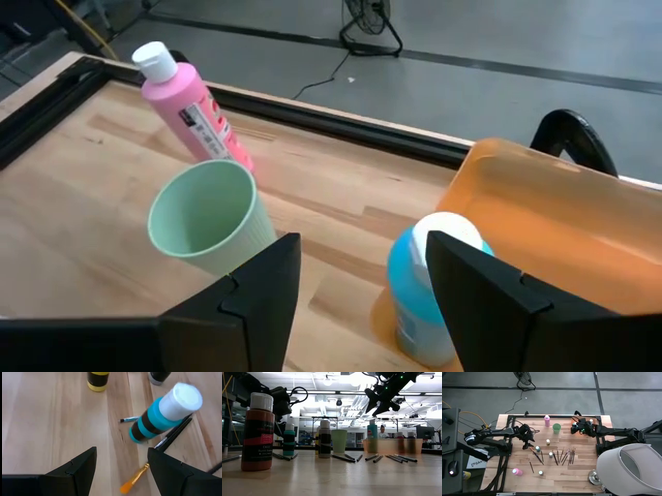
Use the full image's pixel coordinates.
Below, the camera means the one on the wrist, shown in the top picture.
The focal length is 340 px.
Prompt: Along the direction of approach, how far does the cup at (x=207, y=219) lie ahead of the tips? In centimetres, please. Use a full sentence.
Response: For the fingertips to be even with the cup at (x=207, y=219), the arm must advance 16.6 centimetres.

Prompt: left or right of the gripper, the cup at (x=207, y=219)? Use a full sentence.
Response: Relative to the end effector, the cup at (x=207, y=219) falls on the left.

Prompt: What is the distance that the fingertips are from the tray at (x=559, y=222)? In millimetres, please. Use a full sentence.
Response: Measured at the fingertips, my distance to the tray at (x=559, y=222) is 262 millimetres.

